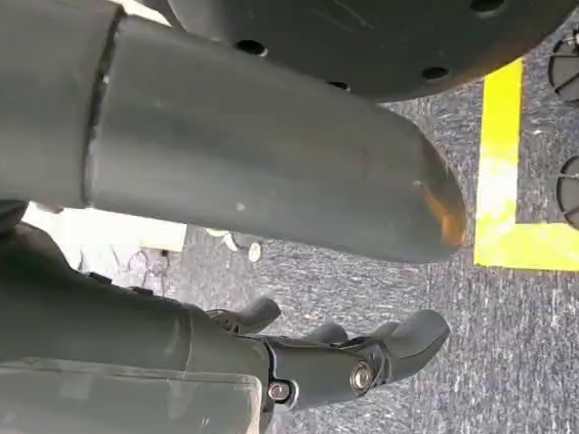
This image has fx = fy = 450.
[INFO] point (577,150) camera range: 21.7 inches
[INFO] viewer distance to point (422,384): 27.0 inches
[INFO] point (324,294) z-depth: 35.6 inches
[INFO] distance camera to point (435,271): 27.7 inches
